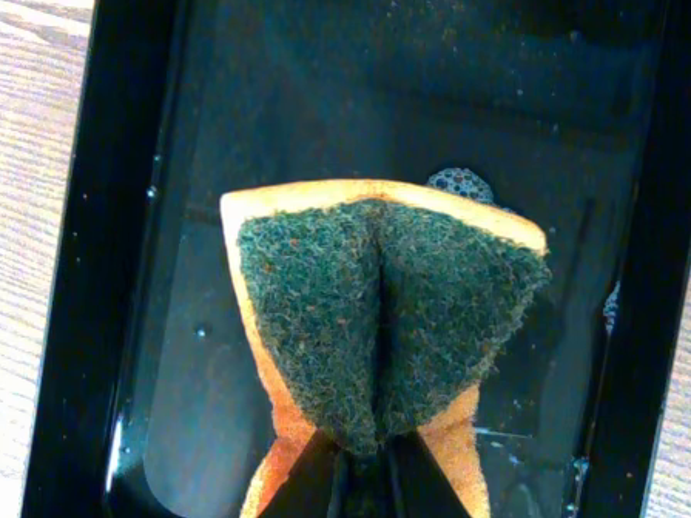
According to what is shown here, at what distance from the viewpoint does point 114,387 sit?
0.20 m

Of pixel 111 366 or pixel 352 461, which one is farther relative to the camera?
pixel 111 366

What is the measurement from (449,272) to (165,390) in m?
0.15

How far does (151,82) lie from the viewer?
191 millimetres

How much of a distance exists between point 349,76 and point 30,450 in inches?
6.56

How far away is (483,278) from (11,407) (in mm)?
224

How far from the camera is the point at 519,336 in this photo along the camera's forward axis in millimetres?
170

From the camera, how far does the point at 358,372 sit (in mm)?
79

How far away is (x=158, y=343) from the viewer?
0.20 meters

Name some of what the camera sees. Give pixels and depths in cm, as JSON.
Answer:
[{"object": "small tray", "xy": [68, 293], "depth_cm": 17.0}, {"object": "folded sponge", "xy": [387, 324], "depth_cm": 8.5}]

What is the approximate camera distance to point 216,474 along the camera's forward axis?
0.20m

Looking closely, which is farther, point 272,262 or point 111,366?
point 111,366

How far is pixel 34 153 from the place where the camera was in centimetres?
21.8

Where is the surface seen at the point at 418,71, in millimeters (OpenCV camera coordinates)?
(26, -67, 178)

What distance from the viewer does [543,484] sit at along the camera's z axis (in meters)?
0.17

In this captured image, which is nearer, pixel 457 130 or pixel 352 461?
pixel 352 461

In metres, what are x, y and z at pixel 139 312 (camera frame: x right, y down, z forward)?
(-0.081, 0.021, 0.202)

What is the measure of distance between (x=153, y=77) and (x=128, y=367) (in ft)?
0.37
